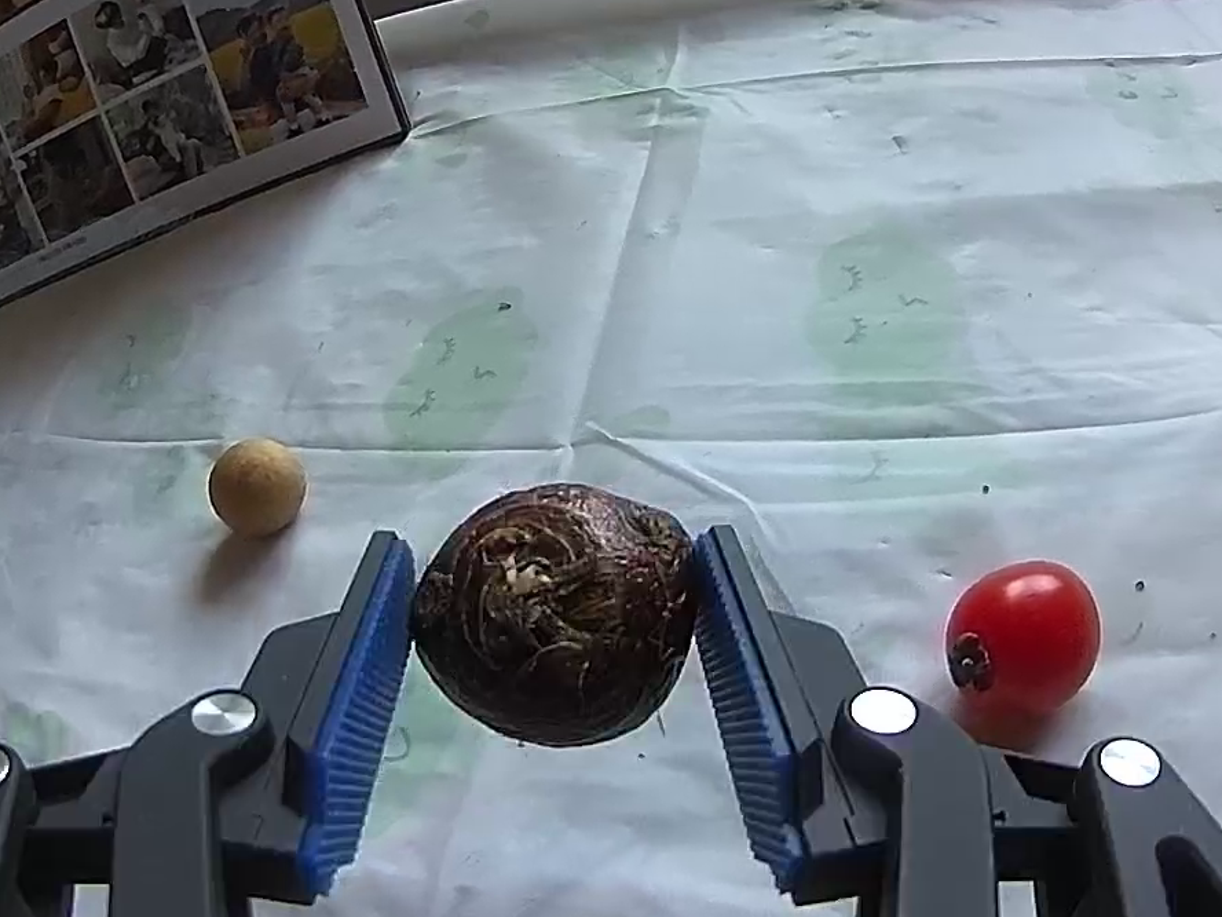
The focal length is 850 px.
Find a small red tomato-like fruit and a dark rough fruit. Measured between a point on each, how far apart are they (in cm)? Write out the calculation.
Small red tomato-like fruit: at (1023, 635), depth ≈ 11.8 cm
Dark rough fruit: at (556, 610), depth ≈ 10.3 cm
Gap in the image plane ≈ 7.9 cm
Depth gap = 11.8 - 10.3 = 1.5 cm
Straight-line distance = √(gap in the image plane² + depth gap²) = √(7.9² + 1.5²) = 8.0 cm
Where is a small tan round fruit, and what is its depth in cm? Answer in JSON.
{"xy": [258, 486], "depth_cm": 21.0}
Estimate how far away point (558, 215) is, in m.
0.295
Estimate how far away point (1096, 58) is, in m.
0.277
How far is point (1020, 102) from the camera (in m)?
0.268
